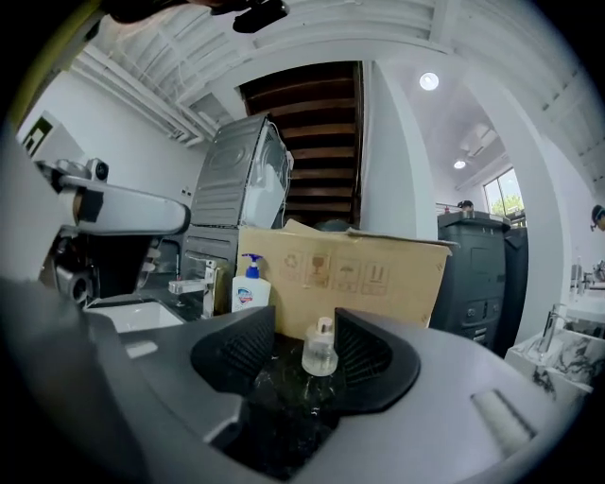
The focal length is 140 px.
Which one is closer up, the bottle near 320,353 or the spot at pixel 306,274?
The bottle near 320,353 is the nearer one.
In this image, which is closer: the spot at pixel 331,336 or the spot at pixel 414,254?
That's the spot at pixel 331,336.
The spot at pixel 203,188 vs the spot at pixel 429,251, which is nearer the lens?
The spot at pixel 429,251 is the nearer one.
What distance separates the spot at pixel 377,256 from the camera, in centimeters?
It's 26.0 centimeters away.
How much distance separates the camera from the spot at pixel 217,150, in centimeters?
It's 82.8 centimeters away.
Based on this photo, what's the distance between the bottle near 320,353 and the spot at pixel 429,251, in centimeters?
Estimated: 28.0 centimeters.
